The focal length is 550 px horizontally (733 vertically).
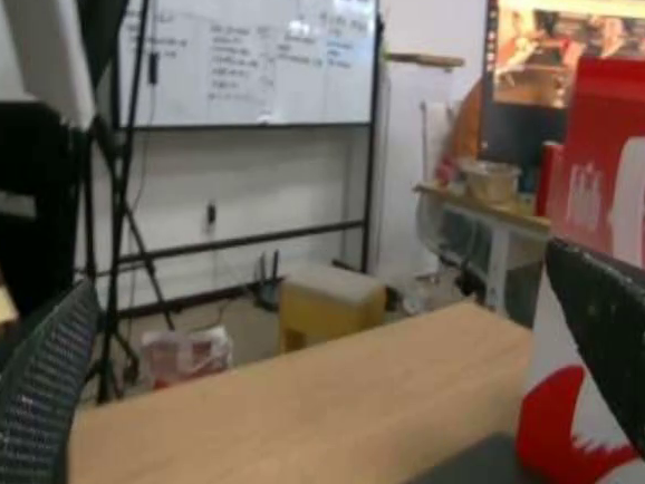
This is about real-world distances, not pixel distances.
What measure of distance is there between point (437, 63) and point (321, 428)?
2.787 metres

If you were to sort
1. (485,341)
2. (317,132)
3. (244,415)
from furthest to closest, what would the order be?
(317,132) → (485,341) → (244,415)

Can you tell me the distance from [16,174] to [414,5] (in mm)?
2321

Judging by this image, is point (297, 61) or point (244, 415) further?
point (297, 61)

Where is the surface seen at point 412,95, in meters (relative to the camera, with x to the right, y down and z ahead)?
(0.512, -0.639, 3.215)

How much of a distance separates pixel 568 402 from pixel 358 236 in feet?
9.696

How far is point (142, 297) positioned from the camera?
2674 mm

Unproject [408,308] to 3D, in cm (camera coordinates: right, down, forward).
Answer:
(47.0, 27.7, 308.8)

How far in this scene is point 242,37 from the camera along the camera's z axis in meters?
2.516

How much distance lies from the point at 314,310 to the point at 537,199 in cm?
82.9

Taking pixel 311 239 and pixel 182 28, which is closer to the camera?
pixel 182 28

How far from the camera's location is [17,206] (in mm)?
2138

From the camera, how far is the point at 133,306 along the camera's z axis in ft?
8.701

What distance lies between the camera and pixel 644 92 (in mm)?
424

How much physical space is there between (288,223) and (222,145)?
57.6 centimetres

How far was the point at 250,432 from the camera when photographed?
554 millimetres

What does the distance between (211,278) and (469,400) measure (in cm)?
240.8

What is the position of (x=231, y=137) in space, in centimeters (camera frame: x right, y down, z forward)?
(-48.5, -41.2, 284.1)

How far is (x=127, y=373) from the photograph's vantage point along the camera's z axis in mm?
2132

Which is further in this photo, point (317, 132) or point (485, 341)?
point (317, 132)

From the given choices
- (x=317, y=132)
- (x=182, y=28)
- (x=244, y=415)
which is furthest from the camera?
(x=317, y=132)

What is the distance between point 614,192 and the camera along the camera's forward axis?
454 mm

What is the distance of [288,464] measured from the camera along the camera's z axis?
0.516 metres
